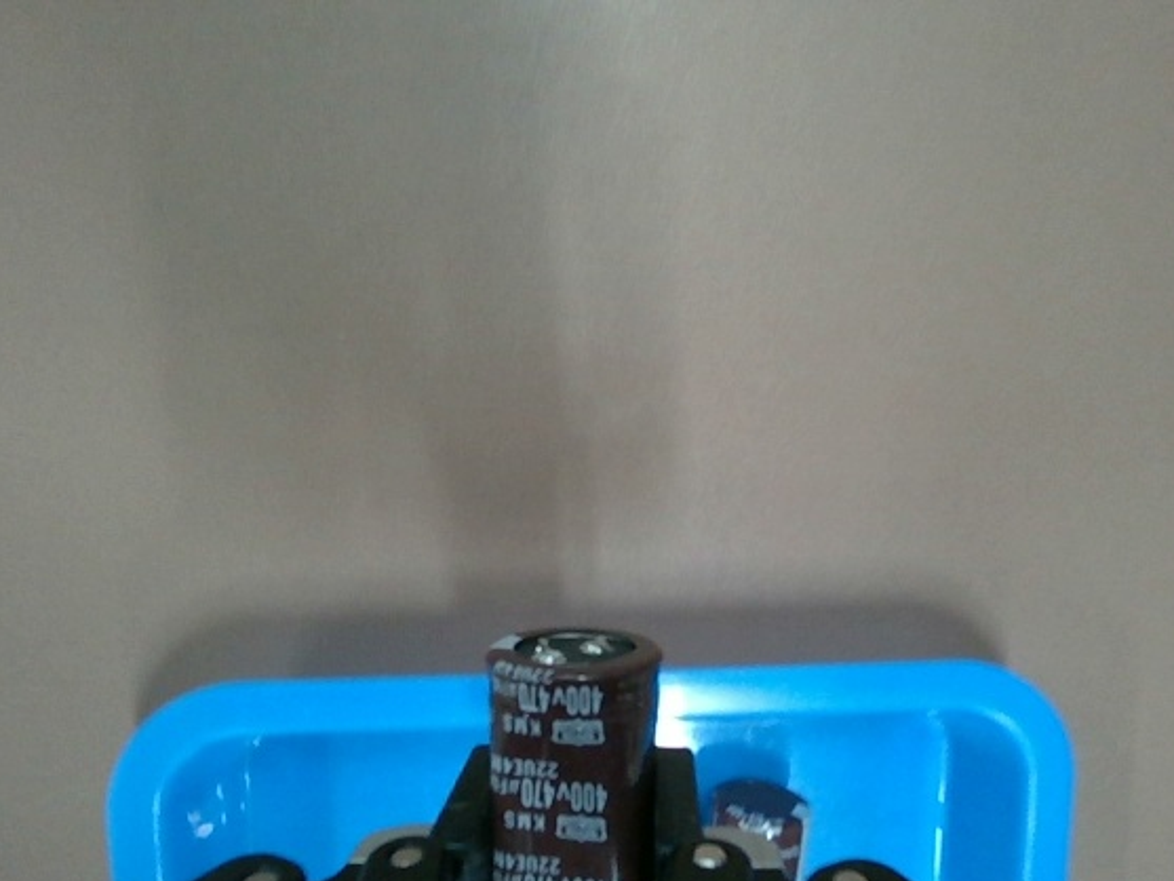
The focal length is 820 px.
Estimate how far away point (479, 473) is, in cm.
23.4
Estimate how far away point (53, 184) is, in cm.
21.5
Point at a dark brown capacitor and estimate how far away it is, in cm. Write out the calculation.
Pixel: (574, 690)
Edges: (496, 820), (650, 820)
Apparent size = 650 - 496 = 154 px
Physical size: about 2.4 cm
Distance from the camera = focal length * physical size / apparent size = 820 * 2.4 / 154 = 12.8 cm
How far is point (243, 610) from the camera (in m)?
0.233
